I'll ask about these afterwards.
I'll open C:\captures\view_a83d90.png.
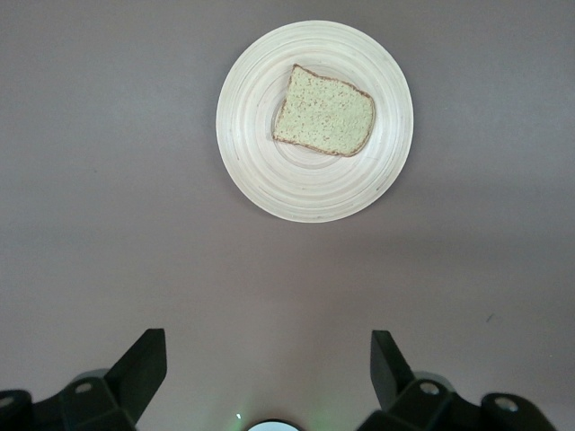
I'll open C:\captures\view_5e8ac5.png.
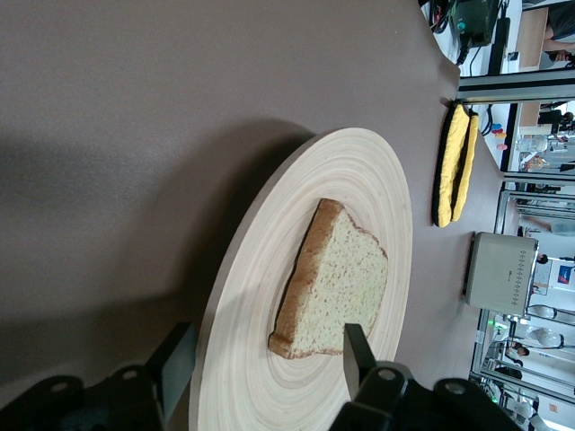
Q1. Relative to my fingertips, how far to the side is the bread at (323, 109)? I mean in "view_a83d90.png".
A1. Something like 2.4 inches right.

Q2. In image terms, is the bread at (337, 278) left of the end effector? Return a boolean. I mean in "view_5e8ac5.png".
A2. false

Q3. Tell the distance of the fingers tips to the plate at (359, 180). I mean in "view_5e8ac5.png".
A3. Around 6.9 inches to the plate at (359, 180).

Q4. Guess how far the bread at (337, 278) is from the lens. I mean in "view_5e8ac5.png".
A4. It's 10.9 inches away.

